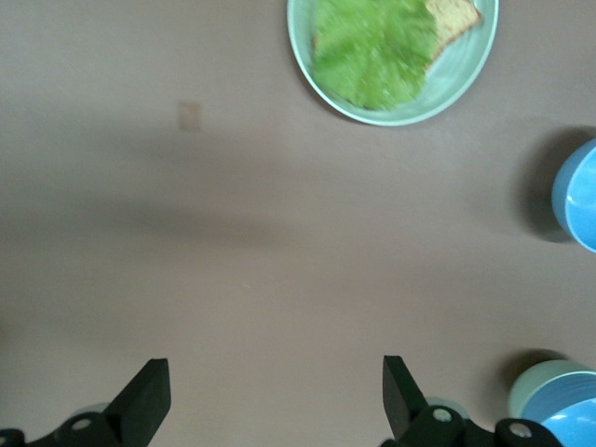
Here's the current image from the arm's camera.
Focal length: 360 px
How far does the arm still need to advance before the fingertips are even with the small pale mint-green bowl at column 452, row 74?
21.7 cm
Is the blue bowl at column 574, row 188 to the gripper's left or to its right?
right
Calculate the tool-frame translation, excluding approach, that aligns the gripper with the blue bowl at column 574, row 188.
30.8 cm right, then 8.5 cm up
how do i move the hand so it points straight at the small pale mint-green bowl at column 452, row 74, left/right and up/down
16.3 cm right, then 19.9 cm up
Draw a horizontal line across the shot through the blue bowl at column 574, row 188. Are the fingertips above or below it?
below
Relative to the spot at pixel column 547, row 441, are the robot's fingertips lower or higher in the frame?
higher
